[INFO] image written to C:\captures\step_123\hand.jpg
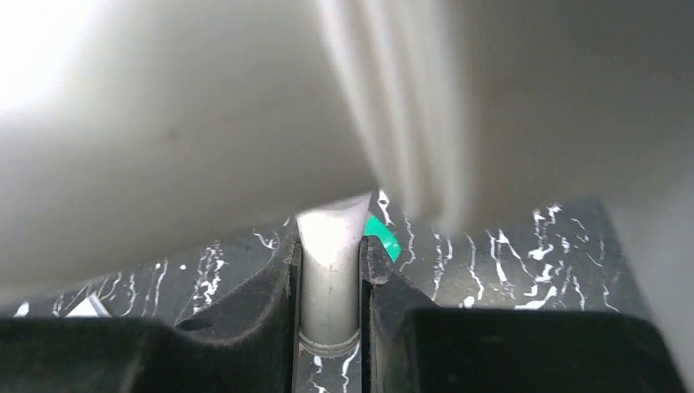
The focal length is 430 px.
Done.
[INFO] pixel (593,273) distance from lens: 37.7 centimetres
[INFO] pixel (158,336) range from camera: 3.5 centimetres
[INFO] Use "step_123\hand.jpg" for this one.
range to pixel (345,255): 11.7 centimetres
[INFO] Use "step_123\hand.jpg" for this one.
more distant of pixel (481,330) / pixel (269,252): Pixel (269,252)
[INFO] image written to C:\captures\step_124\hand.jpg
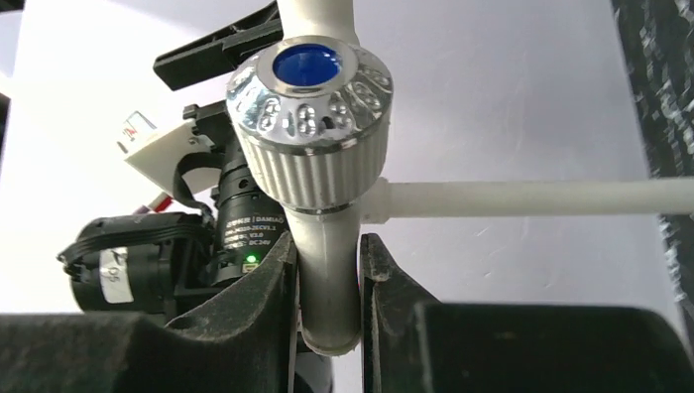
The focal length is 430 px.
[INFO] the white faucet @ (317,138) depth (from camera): 9.4 centimetres
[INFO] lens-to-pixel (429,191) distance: 28.7 centimetres
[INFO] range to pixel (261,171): 10.4 centimetres
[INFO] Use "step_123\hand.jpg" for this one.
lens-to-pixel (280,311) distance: 8.2 centimetres
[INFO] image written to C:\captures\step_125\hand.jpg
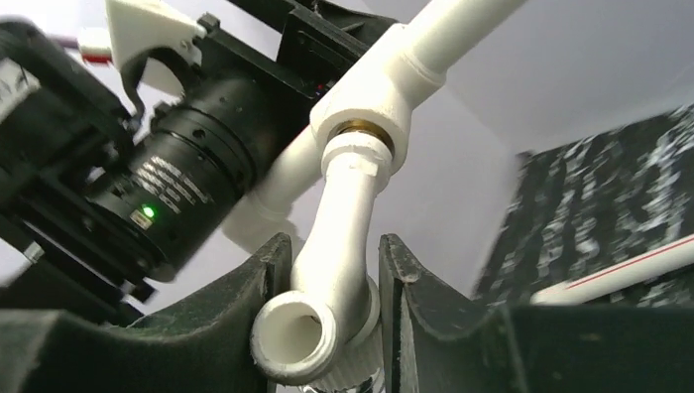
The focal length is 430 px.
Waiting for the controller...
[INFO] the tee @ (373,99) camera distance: 16.5 centimetres
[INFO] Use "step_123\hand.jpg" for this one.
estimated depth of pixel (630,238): 37.9 centimetres
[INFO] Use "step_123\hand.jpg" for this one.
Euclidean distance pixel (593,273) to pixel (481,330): 40.7 centimetres
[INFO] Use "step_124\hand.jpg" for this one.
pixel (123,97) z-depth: 69.3 centimetres
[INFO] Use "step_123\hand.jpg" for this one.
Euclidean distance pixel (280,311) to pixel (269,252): 34.0 centimetres
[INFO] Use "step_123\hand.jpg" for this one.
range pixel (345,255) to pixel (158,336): 8.4 centimetres
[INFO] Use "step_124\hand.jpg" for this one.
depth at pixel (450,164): 62.1 centimetres
